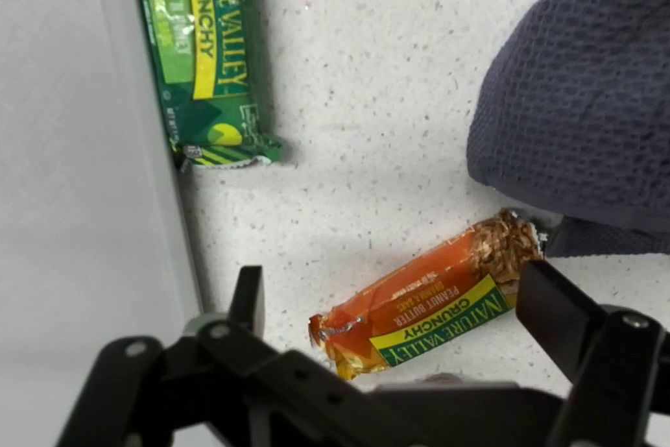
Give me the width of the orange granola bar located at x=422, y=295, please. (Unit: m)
Around 0.043 metres across.
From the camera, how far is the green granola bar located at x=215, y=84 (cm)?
Roughly 18.7 centimetres.
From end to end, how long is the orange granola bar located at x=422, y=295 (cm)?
Maybe 11.8 centimetres.
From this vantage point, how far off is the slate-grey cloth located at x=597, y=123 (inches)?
Estimated at 6.7 inches.
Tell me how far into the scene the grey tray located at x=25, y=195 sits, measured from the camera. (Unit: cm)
23.0 centimetres.
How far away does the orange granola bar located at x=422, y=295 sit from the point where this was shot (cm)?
The depth is 23.0 centimetres.
